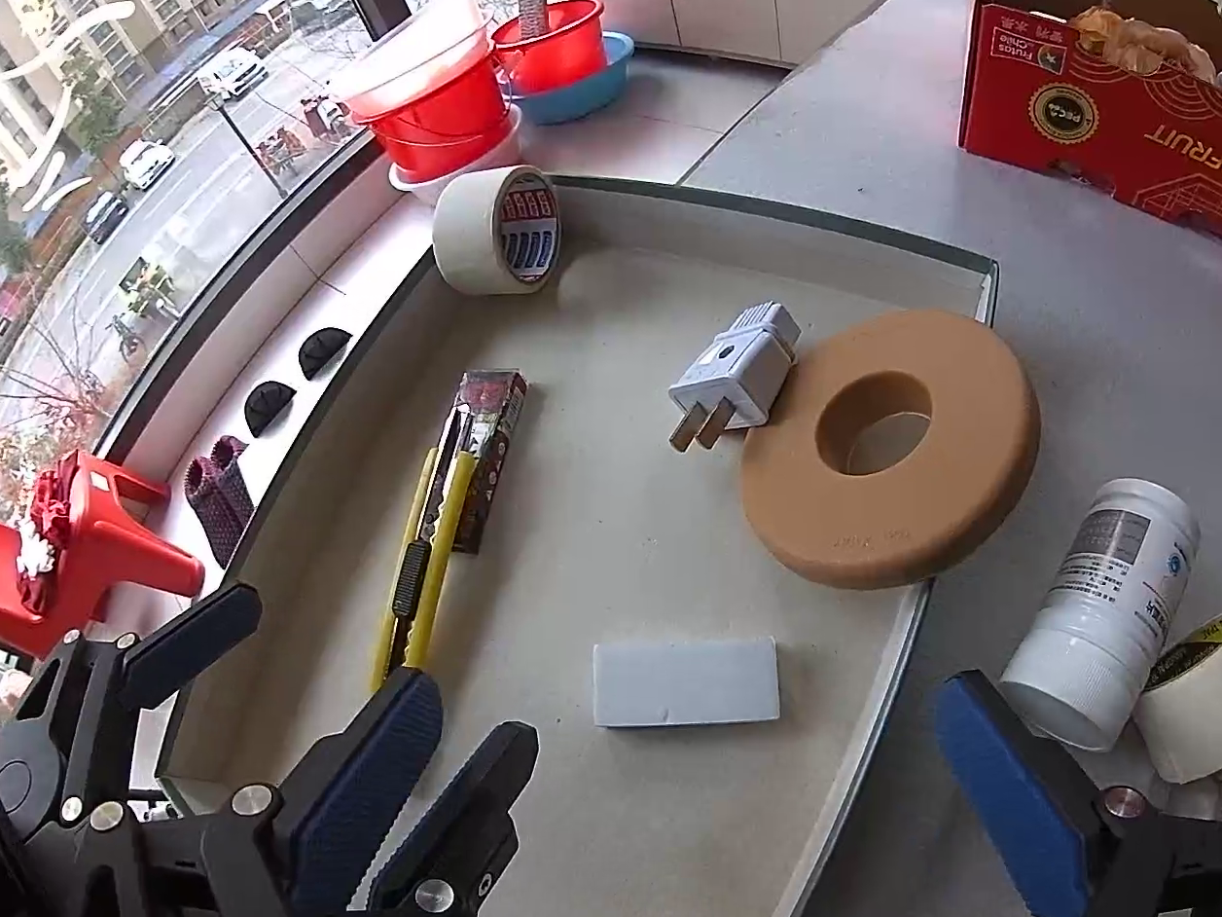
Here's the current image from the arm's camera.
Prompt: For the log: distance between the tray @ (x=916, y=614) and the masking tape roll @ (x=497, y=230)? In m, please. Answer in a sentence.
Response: The masking tape roll @ (x=497, y=230) lies at a distance from the tray @ (x=916, y=614) of about 0.182m.

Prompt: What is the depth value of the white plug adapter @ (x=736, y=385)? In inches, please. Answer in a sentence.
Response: The white plug adapter @ (x=736, y=385) lies at roughly 6.4in from the camera.

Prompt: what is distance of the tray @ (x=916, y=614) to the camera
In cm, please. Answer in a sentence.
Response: The camera sees the tray @ (x=916, y=614) at a depth of 13.2cm.

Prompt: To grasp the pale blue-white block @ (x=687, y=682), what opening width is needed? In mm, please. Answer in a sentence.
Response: To fit around the pale blue-white block @ (x=687, y=682), the fingers should spread 23mm.

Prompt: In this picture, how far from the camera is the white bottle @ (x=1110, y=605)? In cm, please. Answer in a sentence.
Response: The white bottle @ (x=1110, y=605) appears at a camera distance of 12.1cm.

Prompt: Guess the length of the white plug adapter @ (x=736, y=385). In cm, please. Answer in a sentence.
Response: Taking its longest dimension, the white plug adapter @ (x=736, y=385) measures about 5.5cm.

